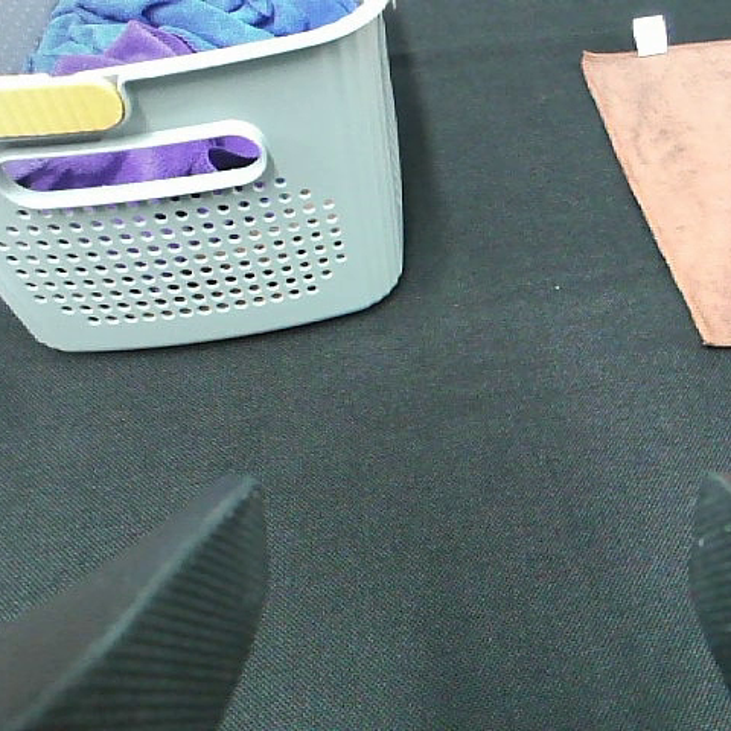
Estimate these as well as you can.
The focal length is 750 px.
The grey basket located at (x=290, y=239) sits 320 mm from the gripper's fingertips.
